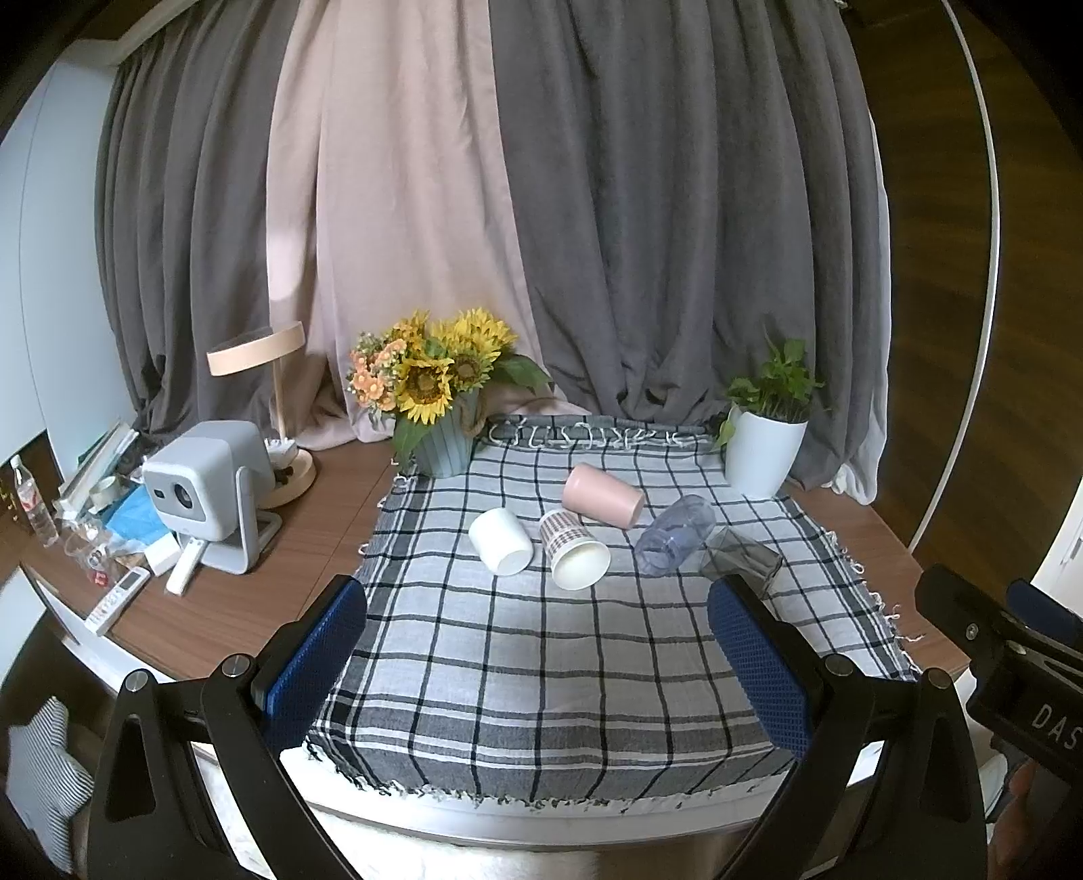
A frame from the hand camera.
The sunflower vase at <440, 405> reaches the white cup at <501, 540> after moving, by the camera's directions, 0.090 meters right, 0.171 meters down and 0.069 meters back.
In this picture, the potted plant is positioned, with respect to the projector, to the right.
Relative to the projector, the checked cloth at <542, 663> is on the right in the image.
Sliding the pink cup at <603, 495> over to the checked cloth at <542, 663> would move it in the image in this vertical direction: down.
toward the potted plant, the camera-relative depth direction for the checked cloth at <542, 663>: farther
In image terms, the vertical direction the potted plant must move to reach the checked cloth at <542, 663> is down.
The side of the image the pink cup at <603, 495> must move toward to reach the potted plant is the right.
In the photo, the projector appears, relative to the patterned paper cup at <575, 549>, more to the left.
